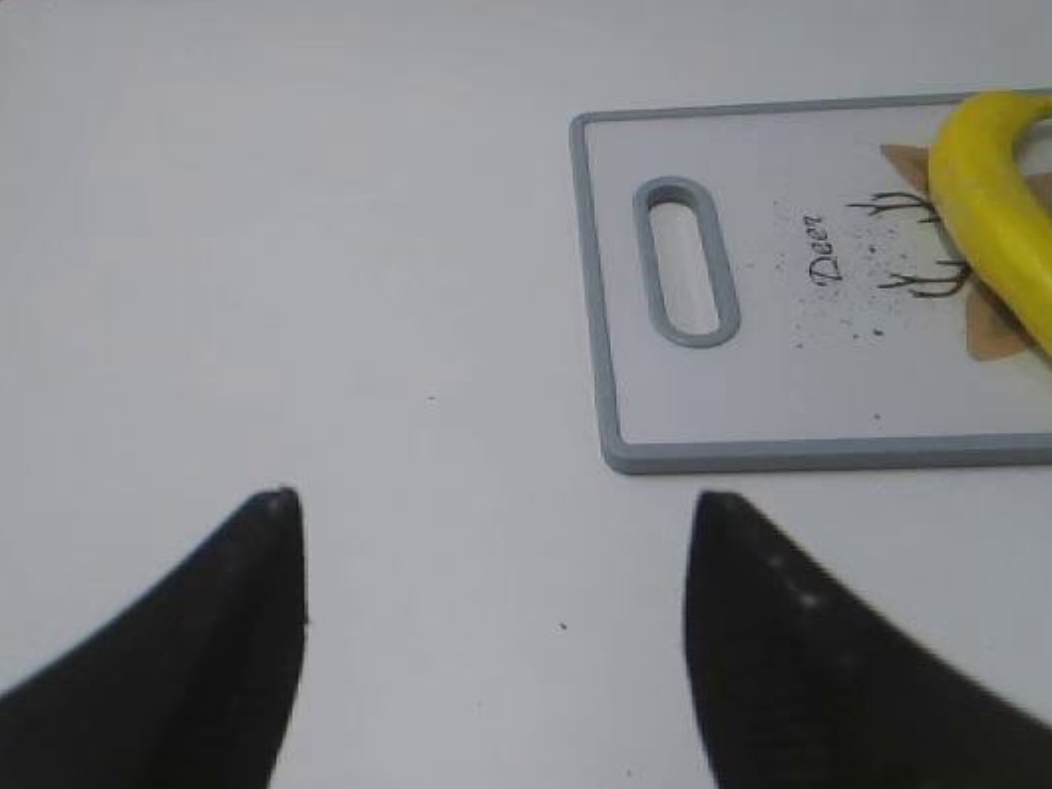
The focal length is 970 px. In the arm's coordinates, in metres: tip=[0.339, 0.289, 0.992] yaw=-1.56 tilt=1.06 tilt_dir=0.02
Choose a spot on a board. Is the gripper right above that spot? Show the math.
Board: pixel (730, 394)
Going straight down, the gripper lands: below the image
Gap right in the image ≈ 0.102 m
Gap up in the image ≈ 0.188 m
Image right, in the arm's axes = (cos(yaw), sin(yaw)) = (cos(-1.56), sin(-1.56)) = (0.011, -1.000)
Image up, in the arm's axes = (-sin(yaw), cos(yaw)) = (1.000, 0.011)
Move = gap right * image right + gap up * image up = 0.102 * (0.011, -1.000) + 0.188 * (1.000, 0.011) = (0.189, -0.100) m
Goal = tip + move = (0.339, 0.289) + (0.189, -0.100) = (0.528, 0.189) m
Length of the move = sqrt(0.189^2 + (-0.100)^2) = 0.214 m
Lined up (within 0.02 m)? 0.214 >= 0.02, so no
